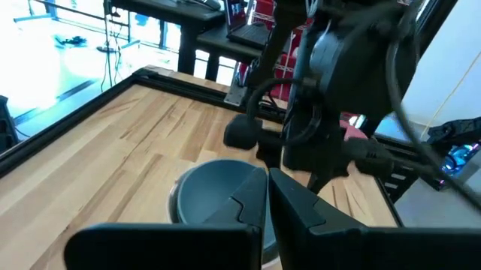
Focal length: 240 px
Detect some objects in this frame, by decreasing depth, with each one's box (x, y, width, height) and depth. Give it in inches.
1. black laptop: [224, 0, 66, 52]; 44.5 in
2. black desk: [197, 24, 93, 57]; 39.6 in
3. black desk: [112, 0, 113, 75]; 37.8 in

